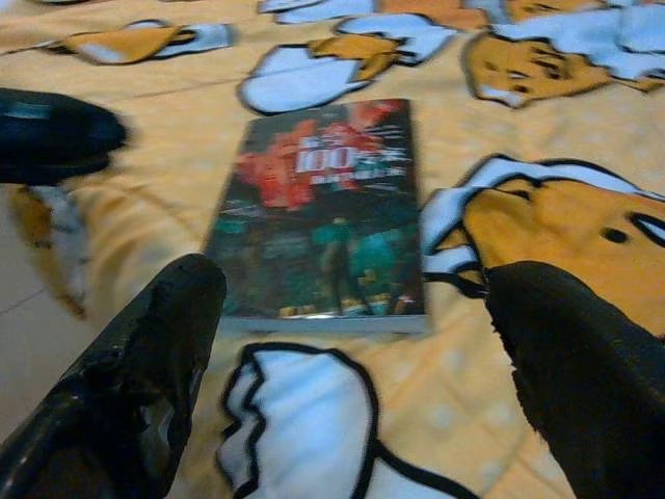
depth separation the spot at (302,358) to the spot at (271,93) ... 7 inches
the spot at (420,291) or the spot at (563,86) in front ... the spot at (420,291)
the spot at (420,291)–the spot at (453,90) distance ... 9 inches
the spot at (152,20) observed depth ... 22 inches
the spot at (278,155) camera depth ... 13 inches
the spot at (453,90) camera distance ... 14 inches
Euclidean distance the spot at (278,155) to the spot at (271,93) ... 4 inches
